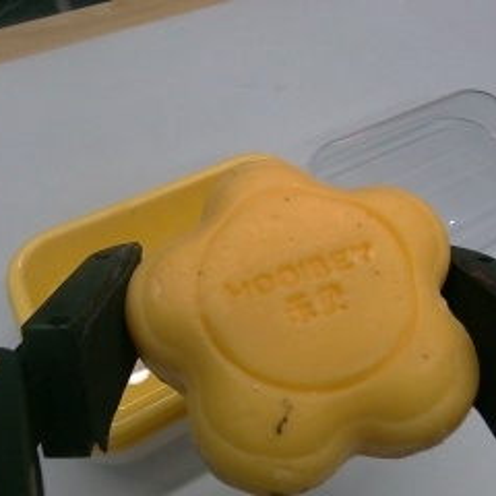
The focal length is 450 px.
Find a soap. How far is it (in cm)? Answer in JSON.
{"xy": [294, 325], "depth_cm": 6.8}
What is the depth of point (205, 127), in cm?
27.6
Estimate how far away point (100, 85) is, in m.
0.30
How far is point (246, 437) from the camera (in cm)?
6.2
